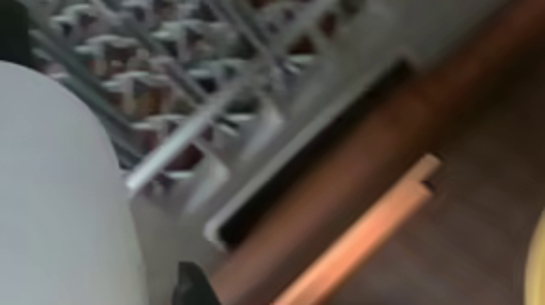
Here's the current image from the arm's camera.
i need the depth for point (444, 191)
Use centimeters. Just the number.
33.7

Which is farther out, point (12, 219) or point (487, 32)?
point (487, 32)

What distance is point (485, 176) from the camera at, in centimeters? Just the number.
33.2

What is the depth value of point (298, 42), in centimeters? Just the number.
29.9

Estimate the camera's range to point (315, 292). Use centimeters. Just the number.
33.7

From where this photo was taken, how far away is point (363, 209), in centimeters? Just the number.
34.7

